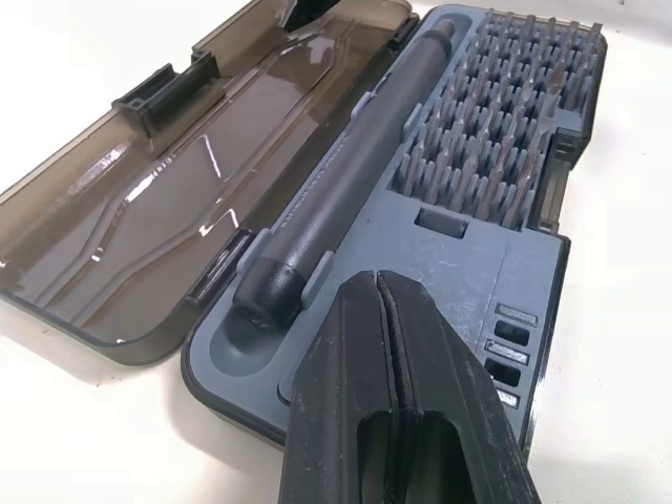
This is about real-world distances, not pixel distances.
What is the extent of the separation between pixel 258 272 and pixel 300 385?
0.041 m

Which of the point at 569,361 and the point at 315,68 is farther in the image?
the point at 315,68

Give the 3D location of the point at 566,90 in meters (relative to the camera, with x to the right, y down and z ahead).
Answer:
(0.079, -0.055, 0.141)

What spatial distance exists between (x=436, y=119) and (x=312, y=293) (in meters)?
0.075

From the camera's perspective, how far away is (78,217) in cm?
13.5

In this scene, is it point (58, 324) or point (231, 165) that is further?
point (231, 165)

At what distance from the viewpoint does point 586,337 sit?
0.352 feet

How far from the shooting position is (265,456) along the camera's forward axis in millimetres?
97

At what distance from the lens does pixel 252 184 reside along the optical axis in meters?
0.141

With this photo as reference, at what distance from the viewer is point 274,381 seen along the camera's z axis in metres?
0.089

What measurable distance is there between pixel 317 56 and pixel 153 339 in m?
0.145

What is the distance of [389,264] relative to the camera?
109mm

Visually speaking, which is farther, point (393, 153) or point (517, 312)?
point (393, 153)

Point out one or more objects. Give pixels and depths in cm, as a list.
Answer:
- driver handle (347,169): 11.9 cm

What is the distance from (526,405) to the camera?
87mm

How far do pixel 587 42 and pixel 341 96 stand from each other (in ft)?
0.307

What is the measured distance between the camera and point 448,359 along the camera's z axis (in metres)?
0.066

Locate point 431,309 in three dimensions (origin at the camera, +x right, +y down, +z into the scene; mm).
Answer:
(19, 11, 81)
